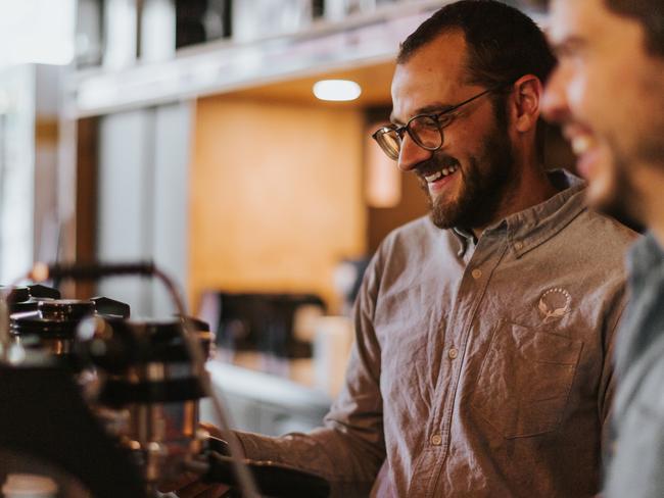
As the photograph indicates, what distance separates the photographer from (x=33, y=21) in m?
5.39

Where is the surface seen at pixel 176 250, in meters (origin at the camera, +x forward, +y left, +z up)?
(4.62, 0.75, -0.01)

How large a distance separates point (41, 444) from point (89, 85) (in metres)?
4.40

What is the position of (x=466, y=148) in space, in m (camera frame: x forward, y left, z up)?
(1.50, -0.21, 0.16)

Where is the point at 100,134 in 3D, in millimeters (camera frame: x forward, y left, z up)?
(5305, 1276, 634)

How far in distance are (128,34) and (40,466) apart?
4.20 meters

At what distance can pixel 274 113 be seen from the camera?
4699mm

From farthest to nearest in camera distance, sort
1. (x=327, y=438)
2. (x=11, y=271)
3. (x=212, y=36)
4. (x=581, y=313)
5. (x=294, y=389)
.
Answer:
1. (x=11, y=271)
2. (x=212, y=36)
3. (x=294, y=389)
4. (x=327, y=438)
5. (x=581, y=313)

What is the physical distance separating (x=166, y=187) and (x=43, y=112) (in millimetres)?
997

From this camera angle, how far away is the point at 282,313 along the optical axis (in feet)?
13.8

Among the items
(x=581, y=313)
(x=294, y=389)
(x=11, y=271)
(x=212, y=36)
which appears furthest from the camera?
(x=11, y=271)

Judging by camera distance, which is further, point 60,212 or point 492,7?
point 60,212

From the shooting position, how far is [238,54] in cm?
393

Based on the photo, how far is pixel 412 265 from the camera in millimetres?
1665

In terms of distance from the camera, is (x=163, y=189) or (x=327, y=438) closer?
(x=327, y=438)

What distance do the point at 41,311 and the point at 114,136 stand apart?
4.20 metres

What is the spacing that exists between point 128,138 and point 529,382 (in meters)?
3.95

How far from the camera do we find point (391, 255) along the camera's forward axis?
1710mm

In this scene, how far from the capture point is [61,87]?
5.23 meters

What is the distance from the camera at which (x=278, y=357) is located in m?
4.23

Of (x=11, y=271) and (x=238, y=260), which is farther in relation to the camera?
(x=11, y=271)

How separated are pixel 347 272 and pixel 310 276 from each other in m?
0.51

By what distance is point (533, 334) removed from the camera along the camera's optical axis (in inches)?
56.1
